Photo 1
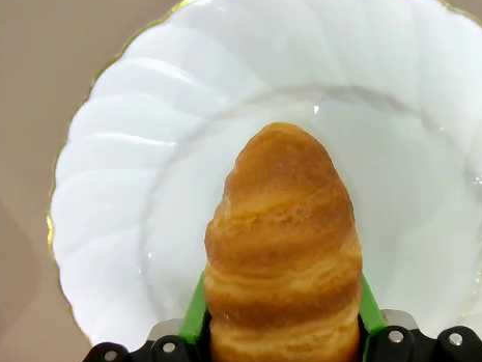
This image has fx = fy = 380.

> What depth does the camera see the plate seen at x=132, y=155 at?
0.135 meters
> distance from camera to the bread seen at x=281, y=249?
0.104 meters
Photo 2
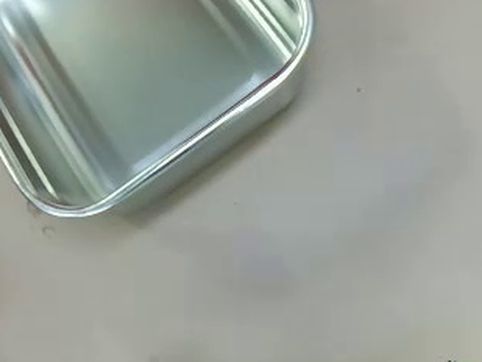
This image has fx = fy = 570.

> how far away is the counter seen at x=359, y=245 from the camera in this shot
0.233 meters
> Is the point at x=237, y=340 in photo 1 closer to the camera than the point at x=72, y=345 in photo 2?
yes
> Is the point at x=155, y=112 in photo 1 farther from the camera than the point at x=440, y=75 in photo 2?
no
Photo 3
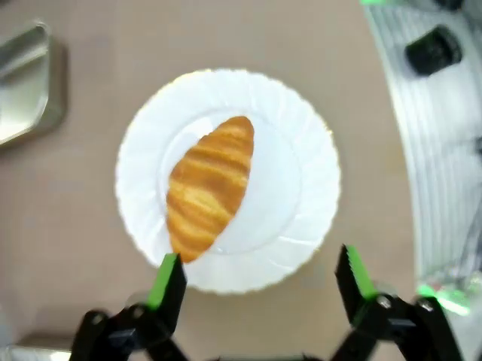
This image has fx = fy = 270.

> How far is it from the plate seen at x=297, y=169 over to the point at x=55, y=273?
0.307 meters
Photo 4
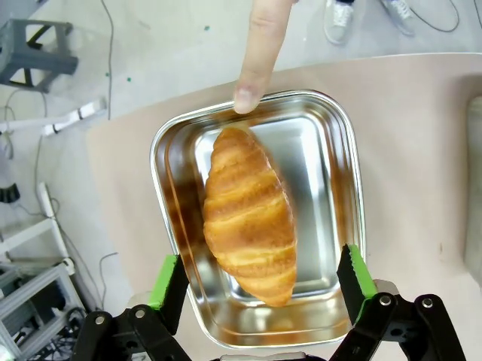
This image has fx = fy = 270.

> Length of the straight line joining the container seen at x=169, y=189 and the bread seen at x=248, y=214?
0.057 meters
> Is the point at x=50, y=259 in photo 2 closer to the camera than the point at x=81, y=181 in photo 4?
yes
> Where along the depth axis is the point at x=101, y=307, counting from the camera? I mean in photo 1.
0.155 meters
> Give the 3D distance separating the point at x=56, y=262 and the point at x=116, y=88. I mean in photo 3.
0.214 meters
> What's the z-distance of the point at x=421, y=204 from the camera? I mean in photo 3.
0.448 meters
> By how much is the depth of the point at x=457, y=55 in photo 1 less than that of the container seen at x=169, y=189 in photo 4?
0.078 meters
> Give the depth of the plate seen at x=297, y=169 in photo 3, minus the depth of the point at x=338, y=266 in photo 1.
0.168 meters
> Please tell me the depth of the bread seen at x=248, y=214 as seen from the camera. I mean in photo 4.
0.180 meters
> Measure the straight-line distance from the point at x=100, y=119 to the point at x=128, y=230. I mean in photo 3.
0.124 meters
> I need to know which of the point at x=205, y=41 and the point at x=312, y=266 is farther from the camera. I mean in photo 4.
the point at x=205, y=41
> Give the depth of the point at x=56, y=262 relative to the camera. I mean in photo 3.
0.263 meters
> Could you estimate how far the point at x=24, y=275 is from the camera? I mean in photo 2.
0.256 meters
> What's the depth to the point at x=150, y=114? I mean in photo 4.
0.220 meters
